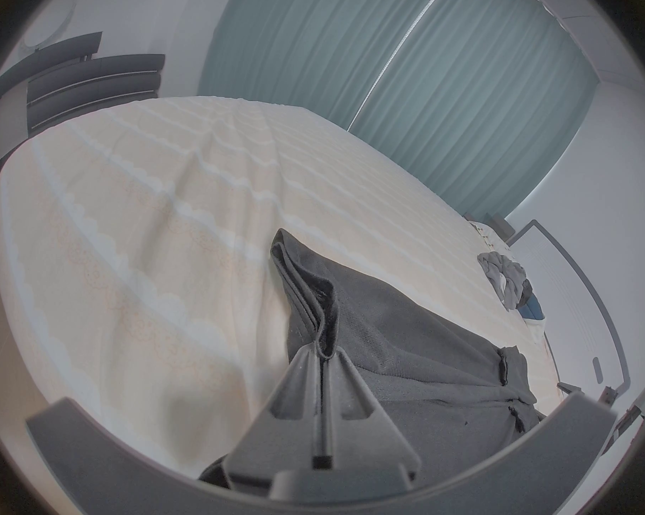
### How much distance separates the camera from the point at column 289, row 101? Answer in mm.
It's 1233 millimetres away.

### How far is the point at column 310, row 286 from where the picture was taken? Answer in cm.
Close to 13.0 centimetres.

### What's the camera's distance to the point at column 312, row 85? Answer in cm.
Close to 111.5 centimetres.

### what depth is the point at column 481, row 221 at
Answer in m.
Estimated at 1.470 metres.

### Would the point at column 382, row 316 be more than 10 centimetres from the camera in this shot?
Yes.

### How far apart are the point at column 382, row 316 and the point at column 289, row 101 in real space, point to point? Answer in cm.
Somewhere around 176.4 centimetres.

